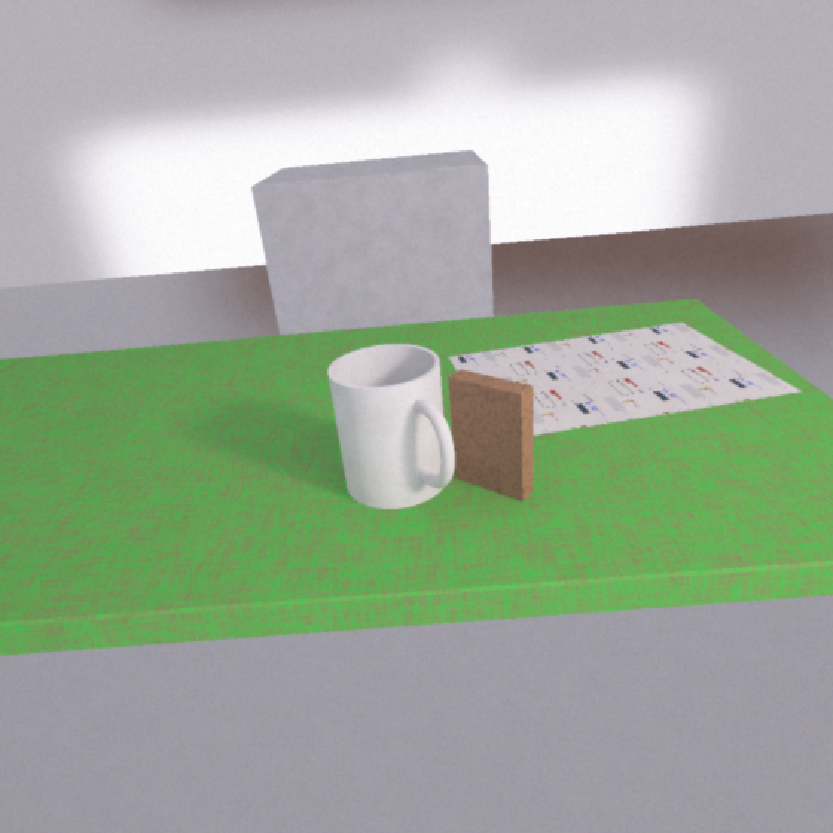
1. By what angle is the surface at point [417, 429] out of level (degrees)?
90
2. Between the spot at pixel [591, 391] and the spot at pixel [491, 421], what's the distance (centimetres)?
21.0
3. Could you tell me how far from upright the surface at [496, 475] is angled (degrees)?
0
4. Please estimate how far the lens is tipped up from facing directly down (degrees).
63
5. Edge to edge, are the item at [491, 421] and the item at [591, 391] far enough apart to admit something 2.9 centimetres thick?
Yes
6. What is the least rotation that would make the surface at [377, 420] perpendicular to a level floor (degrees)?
0
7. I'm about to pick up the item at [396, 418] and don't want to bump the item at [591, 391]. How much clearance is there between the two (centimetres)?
6.0
